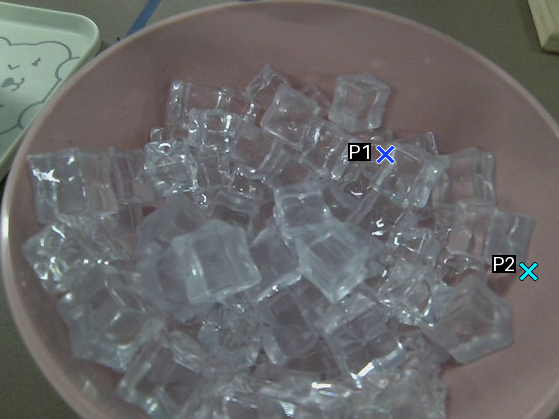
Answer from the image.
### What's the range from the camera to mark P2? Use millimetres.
157

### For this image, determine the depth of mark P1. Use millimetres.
194

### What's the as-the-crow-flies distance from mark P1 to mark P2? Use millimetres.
78

